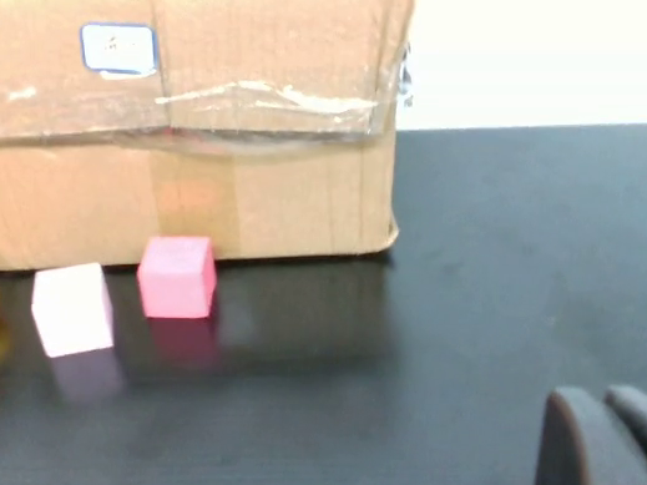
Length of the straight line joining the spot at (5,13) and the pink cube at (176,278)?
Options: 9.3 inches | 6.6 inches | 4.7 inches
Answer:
6.6 inches
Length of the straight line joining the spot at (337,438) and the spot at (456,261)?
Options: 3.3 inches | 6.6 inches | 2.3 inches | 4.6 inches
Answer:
6.6 inches
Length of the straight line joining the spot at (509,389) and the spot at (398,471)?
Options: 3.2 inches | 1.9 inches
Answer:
3.2 inches
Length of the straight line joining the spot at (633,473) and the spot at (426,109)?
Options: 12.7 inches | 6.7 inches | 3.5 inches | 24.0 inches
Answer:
24.0 inches
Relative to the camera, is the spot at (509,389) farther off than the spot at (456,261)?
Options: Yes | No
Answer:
No
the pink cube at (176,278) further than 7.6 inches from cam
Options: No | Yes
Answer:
Yes
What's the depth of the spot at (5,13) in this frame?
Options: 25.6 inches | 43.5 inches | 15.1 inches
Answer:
15.1 inches
